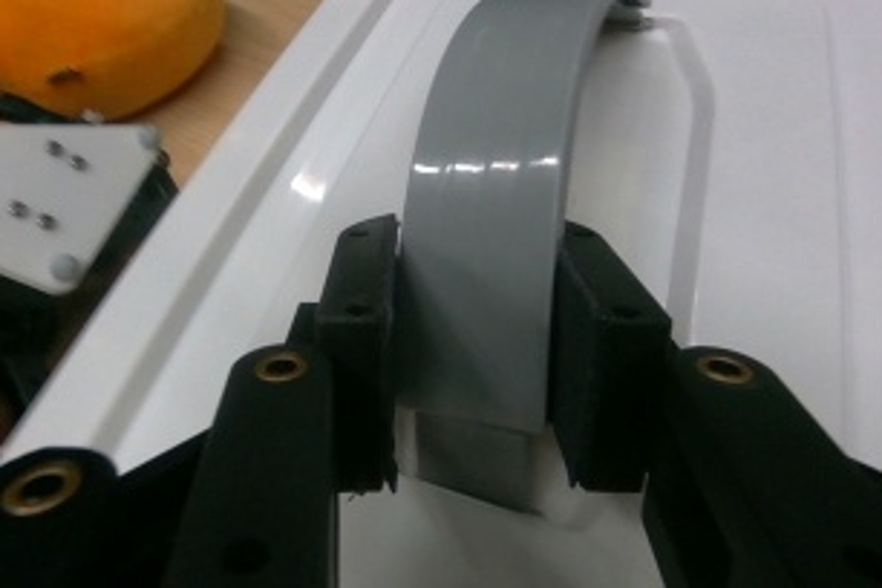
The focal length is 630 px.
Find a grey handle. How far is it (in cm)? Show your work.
Position in the image: (500, 168)
Edge pixels: (404, 205), (559, 240)
Size in pixels = √((559 - 404)² + (240 - 205)²) = 159 px
Physical size ≈ 2.4 cm
Depth = focal length · physical size / size in pixels = 630 · 2.4 / 159 = 9.5 cm
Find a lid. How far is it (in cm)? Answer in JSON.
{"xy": [802, 185], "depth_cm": 16.0}
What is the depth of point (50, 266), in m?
0.173
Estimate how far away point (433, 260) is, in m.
0.096
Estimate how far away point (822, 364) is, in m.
0.115
